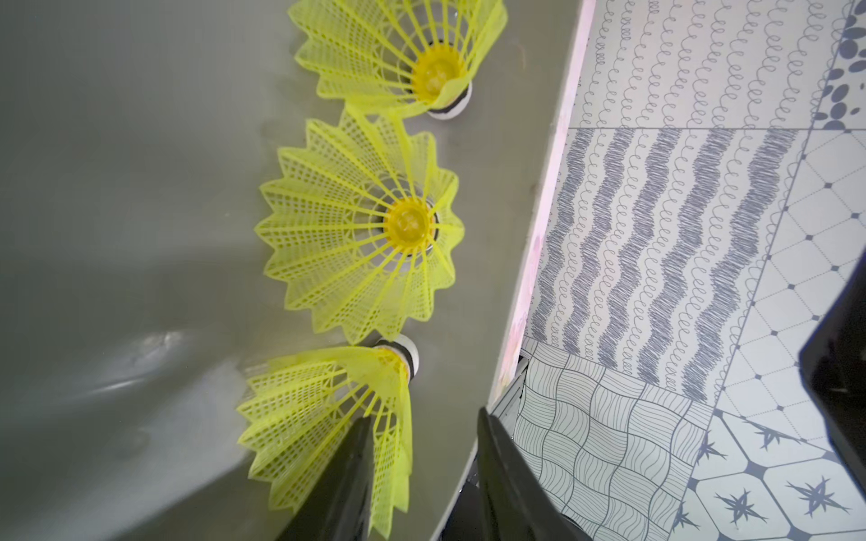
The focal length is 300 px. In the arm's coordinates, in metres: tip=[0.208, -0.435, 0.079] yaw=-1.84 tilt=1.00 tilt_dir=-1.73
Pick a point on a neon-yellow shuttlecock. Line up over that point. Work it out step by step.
Neon-yellow shuttlecock: at (371, 64)
Where the gripper would land: (321, 373)
Offset right in the picture ≈ 0.044 m
Offset up in the picture ≈ 0.105 m
Picture right, in the arm's axes = (cos(yaw), sin(yaw)) = (cos(-1.84), sin(-1.84)) = (-0.266, -0.964)
Picture up, in the arm's axes = (-sin(yaw), cos(yaw)) = (0.964, -0.266)
Move = offset right · picture right + offset up · picture up = 0.044 · (-0.266, -0.964) + 0.105 · (0.964, -0.266) = (0.090, -0.070) m
New position = tip + move = (0.208, -0.435) + (0.090, -0.070) = (0.298, -0.505) m
Distance to move = √(0.090² + (-0.070)²) = 0.114 m
Lined up before the move (within 0.02 m)? 0.114 ≥ 0.02, so no
